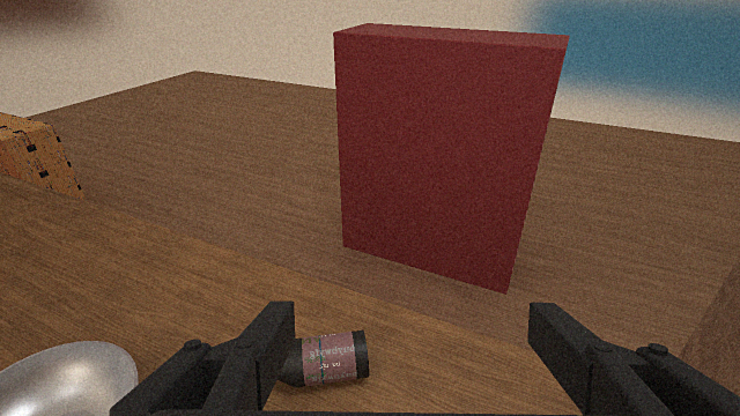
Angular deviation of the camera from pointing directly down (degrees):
58
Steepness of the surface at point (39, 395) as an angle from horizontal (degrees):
44
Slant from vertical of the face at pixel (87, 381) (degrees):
47
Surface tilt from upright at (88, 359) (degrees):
27
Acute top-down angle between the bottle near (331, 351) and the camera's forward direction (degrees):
81
